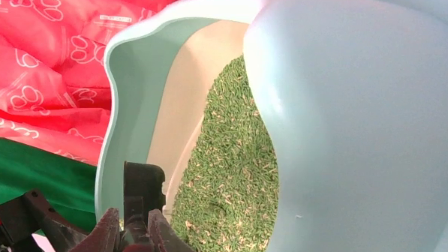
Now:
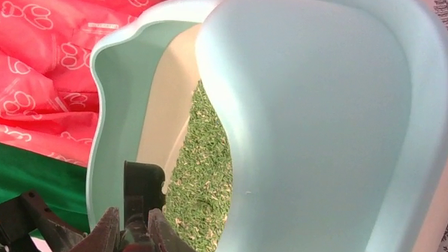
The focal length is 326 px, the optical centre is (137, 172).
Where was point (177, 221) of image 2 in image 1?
[187, 224]
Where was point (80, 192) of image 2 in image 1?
[86, 190]
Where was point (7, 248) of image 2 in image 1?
[10, 249]
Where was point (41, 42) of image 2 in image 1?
[51, 34]
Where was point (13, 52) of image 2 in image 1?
[20, 44]
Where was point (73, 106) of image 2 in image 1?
[81, 101]
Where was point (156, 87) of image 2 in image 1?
[170, 85]
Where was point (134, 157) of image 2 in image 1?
[145, 157]
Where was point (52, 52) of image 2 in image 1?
[61, 45]
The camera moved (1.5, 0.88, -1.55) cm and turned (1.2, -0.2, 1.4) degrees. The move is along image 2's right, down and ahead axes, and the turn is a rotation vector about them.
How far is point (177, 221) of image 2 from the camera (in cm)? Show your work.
Match in image 1: (187, 224)
Lens distortion: small
Corrected for the turn = (187, 224) rotated by (-1.2, 0.2, -1.4) degrees = (190, 230)
Parallax in x = 190 - 177 = 13 px
Pixels from centre = 190 - 137 = 53 px
Depth = (focal length * move right - pixels from centre * move ahead) / parallax = (326 * 1.5 - 53 * (-1.55)) / 13 = (489 - (-82.15)) / 13 = 571.15 / 13 = 43.9 cm
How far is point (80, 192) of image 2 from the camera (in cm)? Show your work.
Match in image 1: (86, 190)
Lens distortion: small
Corrected for the turn = (86, 190) rotated by (-1.2, 0.2, -1.4) degrees = (88, 198)
Parallax in x = 88 - 80 = 8 px, too small to triangulate
Depth ≈ 61.2 cm
